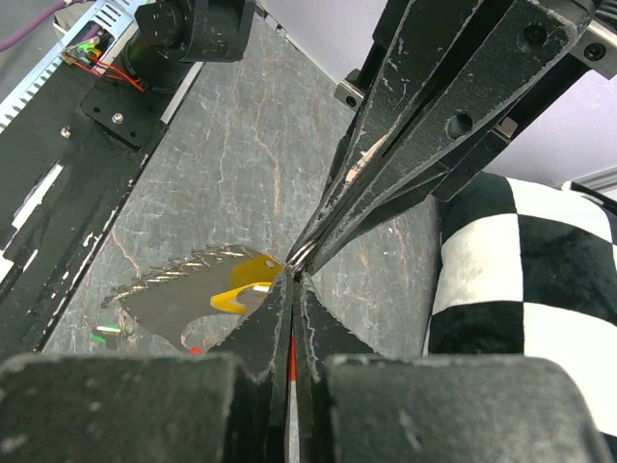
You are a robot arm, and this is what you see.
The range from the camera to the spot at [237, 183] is 51.2 centimetres.
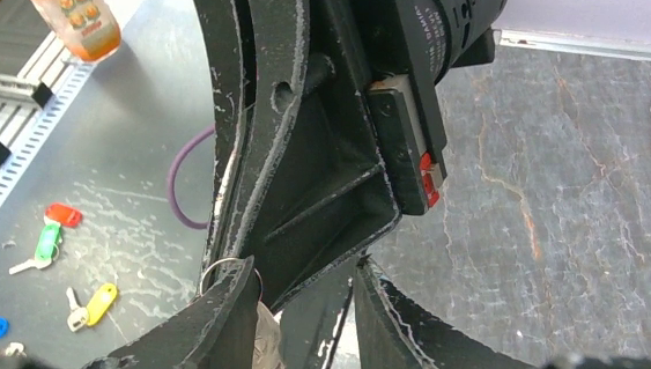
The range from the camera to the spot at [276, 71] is 15.2 centimetres.
